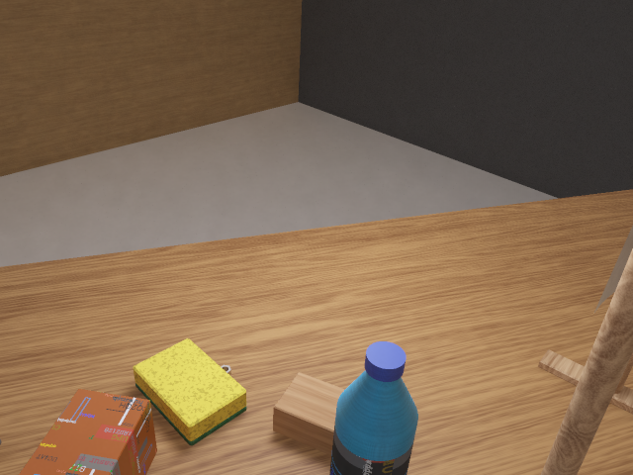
Which is closer to where the photo was taken from, pixel (0, 292) or the bottle @ (375, 418)? Answer in a sentence.
Answer: Of pixel (0, 292) and the bottle @ (375, 418), the lower depth value goes to the bottle @ (375, 418).
Along the viewing direction, how far away is the sponge @ (190, 390)? Answer in a sentence.
Answer: The image puts the sponge @ (190, 390) at a depth of 23.6 inches.
What's the spatial distance between pixel (626, 373) and the bottle @ (375, 418)? Answer in a sentence.
Answer: Measured point to point, pixel (626, 373) and the bottle @ (375, 418) are 14.8 inches apart.
Pixel (624, 388) vs pixel (625, 254): how much deeper into the scene is the first? Answer in a sentence.
Answer: Compared with pixel (625, 254), pixel (624, 388) is farther from the lens by 10.4 inches.
quick check: pixel (383, 415) or pixel (626, 373) closer to cam? Answer in a sentence.
Answer: Out of pixel (383, 415) and pixel (626, 373), closest to the camera is pixel (383, 415).
How far is it from pixel (383, 415) over to the sponge @ (190, 390)? Answer in a sentence.
Answer: The distance separating pixel (383, 415) and the sponge @ (190, 390) is roughly 10.1 inches.
Okay, how far behind pixel (378, 344) does pixel (0, 351) sit? Answer in a sentence.
Answer: The depth gap between pixel (378, 344) and the farther pixel (0, 351) is 9.7 inches.
Any idea how far pixel (0, 292) is from pixel (378, 344)? Answer in a sentence.
Answer: Pixel (0, 292) and pixel (378, 344) sit about 23.3 inches from each other.
